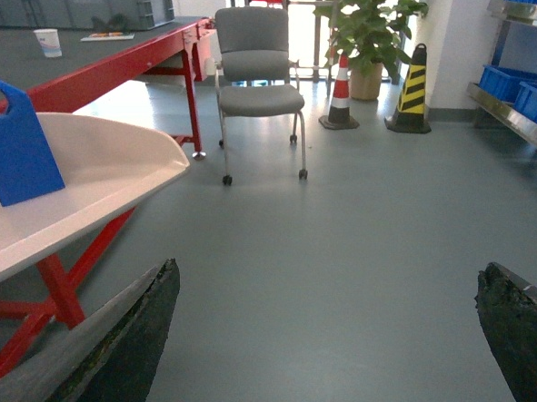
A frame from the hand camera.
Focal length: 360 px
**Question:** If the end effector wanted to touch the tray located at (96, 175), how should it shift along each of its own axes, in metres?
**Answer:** Move the gripper 0.19 m left, 0.08 m down and 0.20 m forward.

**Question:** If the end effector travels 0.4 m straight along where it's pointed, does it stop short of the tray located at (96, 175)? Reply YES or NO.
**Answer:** NO

